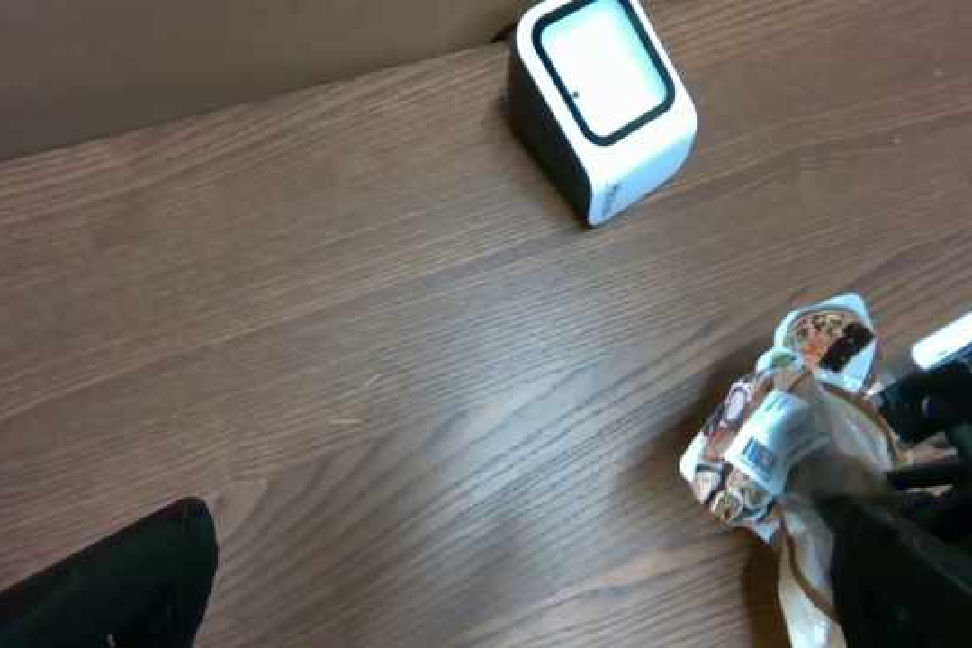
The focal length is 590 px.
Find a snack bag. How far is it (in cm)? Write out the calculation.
Pixel: (791, 447)
Edge pixels: (704, 506), (901, 455)
Size in the image = √((901 - 704)² + (506 - 455)²) = 203 px
True size ≈ 10.5 cm
Distance = focal length · true size / size in the image = 590 · 10.5 / 203 = 30.5 cm
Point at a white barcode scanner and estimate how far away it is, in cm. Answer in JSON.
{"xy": [603, 114], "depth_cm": 35.2}
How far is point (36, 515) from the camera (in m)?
0.325
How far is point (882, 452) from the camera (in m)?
0.294
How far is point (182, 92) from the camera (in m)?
0.392
